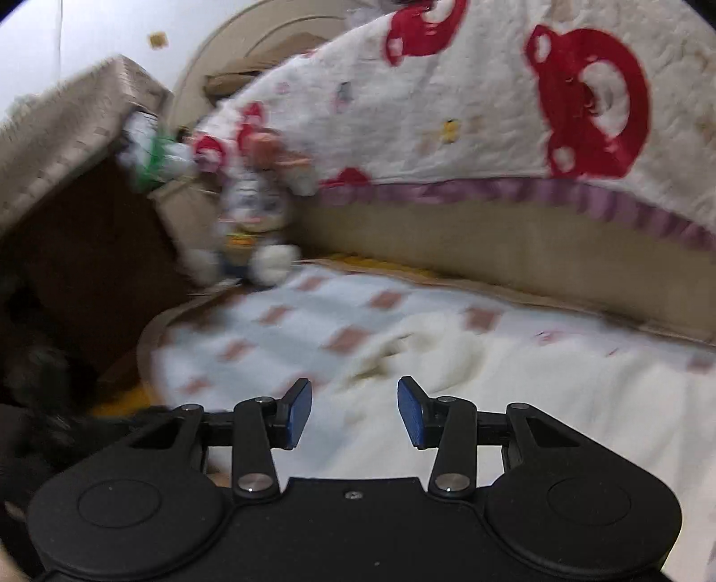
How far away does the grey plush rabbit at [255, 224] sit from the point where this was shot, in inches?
33.6
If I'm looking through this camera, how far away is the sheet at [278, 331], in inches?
29.4
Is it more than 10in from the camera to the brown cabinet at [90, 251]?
yes
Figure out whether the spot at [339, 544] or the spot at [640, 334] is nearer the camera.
spot at [339, 544]
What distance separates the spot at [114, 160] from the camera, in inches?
22.4
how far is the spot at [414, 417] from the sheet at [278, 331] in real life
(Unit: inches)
26.5
